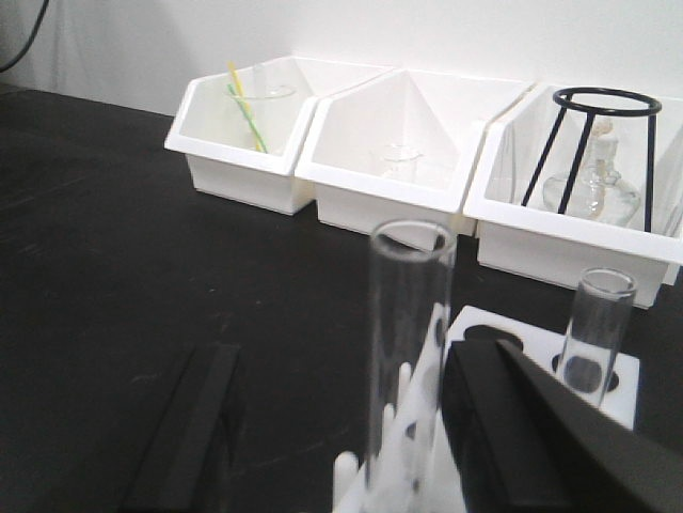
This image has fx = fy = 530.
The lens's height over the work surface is 0.234 m.
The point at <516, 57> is 0.135 m above the work surface.
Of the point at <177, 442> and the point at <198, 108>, the point at <177, 442> is higher.
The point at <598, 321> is 0.139 m above the work surface.
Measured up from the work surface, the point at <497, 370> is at 0.163 m.
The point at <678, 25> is 0.177 m above the work surface.
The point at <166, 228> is 0.000 m above the work surface.
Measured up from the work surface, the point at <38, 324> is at 0.000 m.
